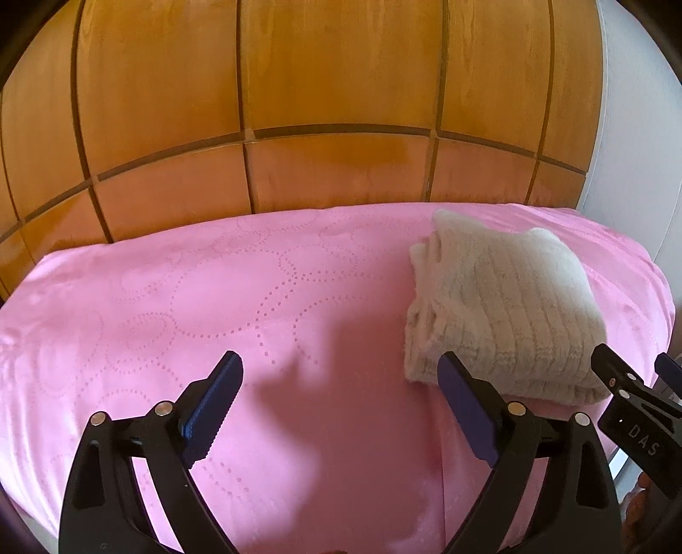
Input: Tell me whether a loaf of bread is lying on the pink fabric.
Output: No, there is no bread on the pink fabric.
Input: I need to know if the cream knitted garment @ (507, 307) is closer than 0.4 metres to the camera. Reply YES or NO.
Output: YES.
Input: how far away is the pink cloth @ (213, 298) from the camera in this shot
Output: About 0.295 metres.
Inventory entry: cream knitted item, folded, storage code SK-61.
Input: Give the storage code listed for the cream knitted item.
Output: SK-61
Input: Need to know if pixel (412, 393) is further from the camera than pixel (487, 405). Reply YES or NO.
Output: YES.
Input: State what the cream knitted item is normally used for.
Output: It is normally used for keeping someone warm.
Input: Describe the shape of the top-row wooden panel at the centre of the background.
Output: The panel is roughly rectangular.
